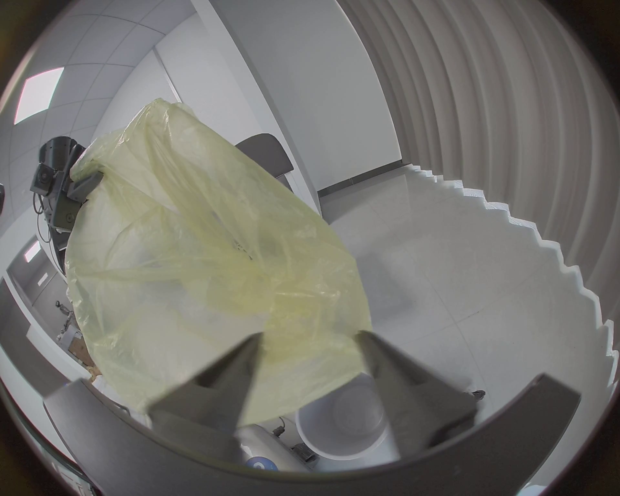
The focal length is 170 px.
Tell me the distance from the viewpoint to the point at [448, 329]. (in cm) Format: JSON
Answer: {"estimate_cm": 47}
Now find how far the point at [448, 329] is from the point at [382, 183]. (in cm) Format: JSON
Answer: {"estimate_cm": 154}
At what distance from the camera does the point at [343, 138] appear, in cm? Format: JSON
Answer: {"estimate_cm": 160}
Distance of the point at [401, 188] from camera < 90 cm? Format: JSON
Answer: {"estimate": false}
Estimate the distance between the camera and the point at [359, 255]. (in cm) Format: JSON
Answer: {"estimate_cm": 98}
